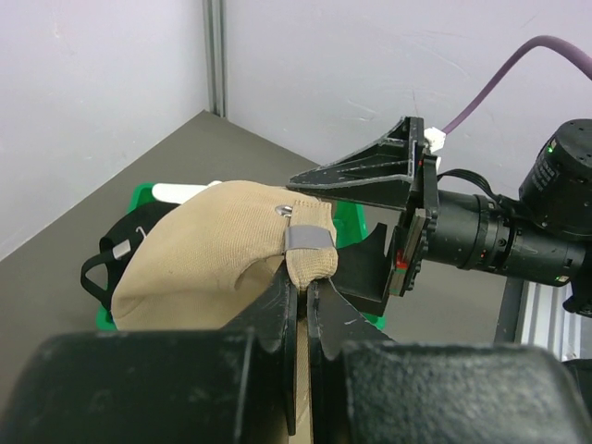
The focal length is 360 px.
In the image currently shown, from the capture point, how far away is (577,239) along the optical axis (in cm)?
23.9

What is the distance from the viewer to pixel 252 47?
0.692 meters

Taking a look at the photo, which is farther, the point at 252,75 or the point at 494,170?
the point at 252,75

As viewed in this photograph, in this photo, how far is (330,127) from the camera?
0.726m

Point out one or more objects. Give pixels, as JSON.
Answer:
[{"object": "green bin", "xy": [141, 196]}, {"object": "black cap", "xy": [116, 264]}]

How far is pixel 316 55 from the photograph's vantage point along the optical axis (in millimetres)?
640

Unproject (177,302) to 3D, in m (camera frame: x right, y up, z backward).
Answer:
(-0.054, -0.035, -0.156)

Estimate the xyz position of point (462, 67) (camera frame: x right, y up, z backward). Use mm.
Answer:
(243, 234, -540)

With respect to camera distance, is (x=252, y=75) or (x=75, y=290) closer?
(x=75, y=290)

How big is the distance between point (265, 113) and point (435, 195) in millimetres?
601

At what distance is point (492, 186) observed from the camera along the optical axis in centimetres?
63.8

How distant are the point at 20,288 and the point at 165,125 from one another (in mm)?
378

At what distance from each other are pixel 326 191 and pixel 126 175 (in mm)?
551

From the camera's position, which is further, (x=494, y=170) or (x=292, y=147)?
(x=292, y=147)

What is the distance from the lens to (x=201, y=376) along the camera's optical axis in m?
0.032

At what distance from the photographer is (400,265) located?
260 millimetres

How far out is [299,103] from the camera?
2.376 feet

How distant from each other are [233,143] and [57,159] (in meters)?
0.323
